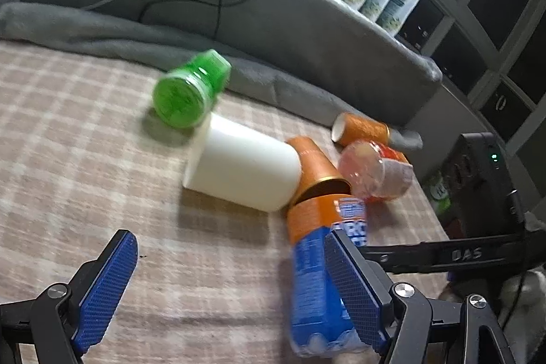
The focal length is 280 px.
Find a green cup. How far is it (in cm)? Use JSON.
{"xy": [190, 88], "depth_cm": 29.0}
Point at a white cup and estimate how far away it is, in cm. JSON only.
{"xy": [243, 168], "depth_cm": 24.0}
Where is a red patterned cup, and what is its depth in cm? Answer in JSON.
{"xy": [366, 130], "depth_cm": 42.6}
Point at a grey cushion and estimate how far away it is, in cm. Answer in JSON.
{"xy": [238, 11], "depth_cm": 38.7}
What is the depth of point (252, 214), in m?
0.284
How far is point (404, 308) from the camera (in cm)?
6.3
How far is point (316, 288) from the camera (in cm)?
18.1
